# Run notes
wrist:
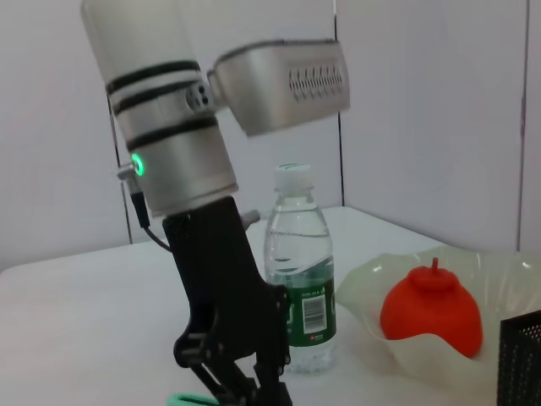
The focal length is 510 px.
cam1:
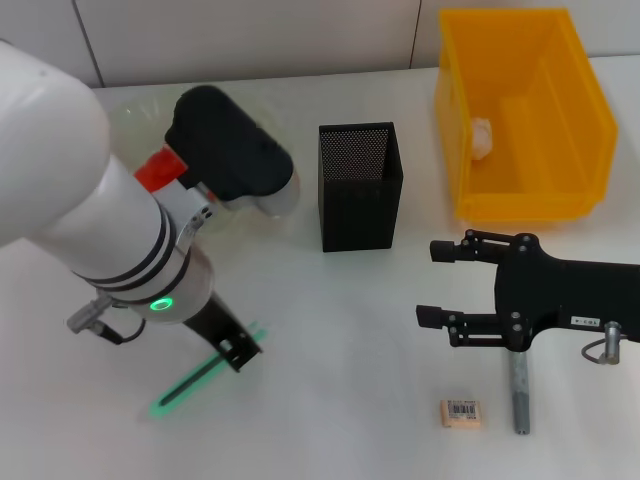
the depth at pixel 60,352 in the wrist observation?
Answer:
20.0 inches
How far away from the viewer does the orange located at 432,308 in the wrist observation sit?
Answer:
17.3 inches
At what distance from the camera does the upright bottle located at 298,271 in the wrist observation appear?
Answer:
16.4 inches
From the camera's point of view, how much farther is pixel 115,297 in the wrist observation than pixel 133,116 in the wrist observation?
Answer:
14.6 inches
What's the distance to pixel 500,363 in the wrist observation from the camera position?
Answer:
11.2 inches
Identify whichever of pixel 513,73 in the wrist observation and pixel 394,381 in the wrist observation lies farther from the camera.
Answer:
Pixel 513,73 in the wrist observation
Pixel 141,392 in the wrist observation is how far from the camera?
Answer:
17.0 inches
